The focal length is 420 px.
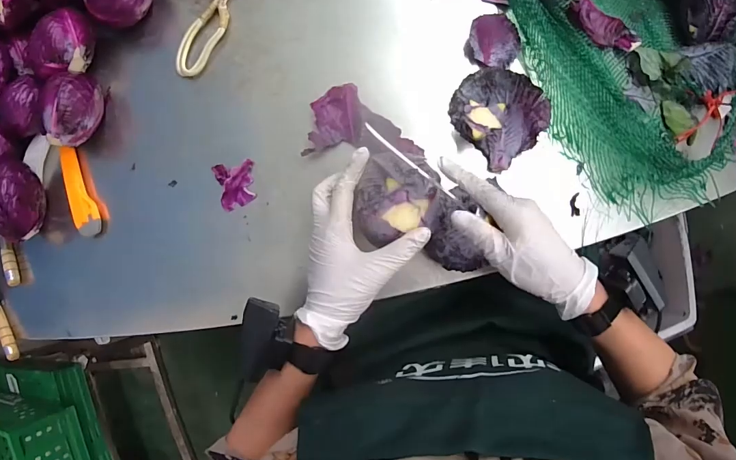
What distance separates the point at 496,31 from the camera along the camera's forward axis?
1.414 feet

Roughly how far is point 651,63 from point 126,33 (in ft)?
2.297

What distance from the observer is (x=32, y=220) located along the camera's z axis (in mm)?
401

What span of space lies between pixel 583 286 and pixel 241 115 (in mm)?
395

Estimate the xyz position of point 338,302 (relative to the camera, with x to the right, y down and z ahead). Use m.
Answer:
(-0.025, 0.061, 0.350)

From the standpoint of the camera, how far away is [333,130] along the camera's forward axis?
437 millimetres

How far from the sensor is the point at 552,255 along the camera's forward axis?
12.41 inches

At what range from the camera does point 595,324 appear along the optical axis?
318mm

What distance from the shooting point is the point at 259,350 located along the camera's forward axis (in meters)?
0.337

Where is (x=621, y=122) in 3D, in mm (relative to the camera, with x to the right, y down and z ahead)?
(288, -113, 400)

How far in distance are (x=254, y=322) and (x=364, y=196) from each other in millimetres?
143

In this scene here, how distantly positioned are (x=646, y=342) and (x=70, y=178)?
665 millimetres

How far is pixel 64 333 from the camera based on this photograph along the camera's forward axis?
0.453 meters

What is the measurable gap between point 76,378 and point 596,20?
115.3cm

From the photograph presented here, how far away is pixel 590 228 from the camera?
0.431 metres

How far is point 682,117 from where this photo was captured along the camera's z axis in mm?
407

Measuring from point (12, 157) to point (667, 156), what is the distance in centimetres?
81.2

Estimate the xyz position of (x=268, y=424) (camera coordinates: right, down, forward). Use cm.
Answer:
(-8.8, 17.8, 34.3)
